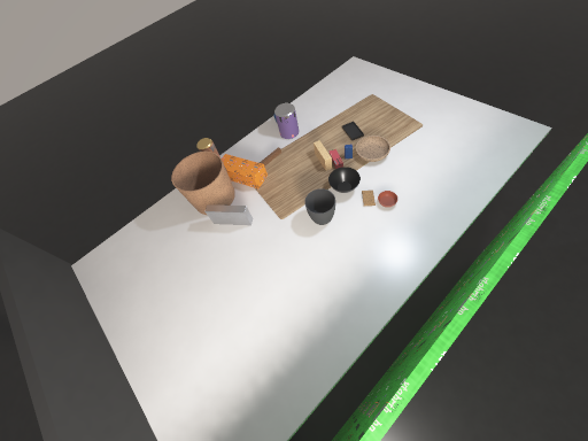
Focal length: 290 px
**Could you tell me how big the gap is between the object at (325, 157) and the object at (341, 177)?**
About 4.4 centimeters.

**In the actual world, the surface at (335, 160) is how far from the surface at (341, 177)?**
About 7.5 centimeters.

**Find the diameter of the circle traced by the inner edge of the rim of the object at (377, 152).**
About 10.4 centimeters.

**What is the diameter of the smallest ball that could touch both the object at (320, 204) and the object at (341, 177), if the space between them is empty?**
About 3.4 centimeters.

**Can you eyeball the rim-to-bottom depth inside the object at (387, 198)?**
About 1.5 centimeters.

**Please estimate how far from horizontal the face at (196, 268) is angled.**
About 0°.

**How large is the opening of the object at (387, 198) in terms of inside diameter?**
About 5.4 centimeters.

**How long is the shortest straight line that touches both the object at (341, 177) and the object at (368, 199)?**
About 2.5 centimeters.

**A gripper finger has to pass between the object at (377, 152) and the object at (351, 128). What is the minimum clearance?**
About 3.8 centimeters.

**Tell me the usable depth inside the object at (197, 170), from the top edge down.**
About 13.5 centimeters.

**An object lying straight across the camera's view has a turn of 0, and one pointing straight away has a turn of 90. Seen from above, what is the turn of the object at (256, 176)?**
About 26°.

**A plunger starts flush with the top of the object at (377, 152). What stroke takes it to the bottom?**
About 2.3 centimeters.

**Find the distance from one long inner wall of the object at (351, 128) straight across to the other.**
About 4.4 centimeters.

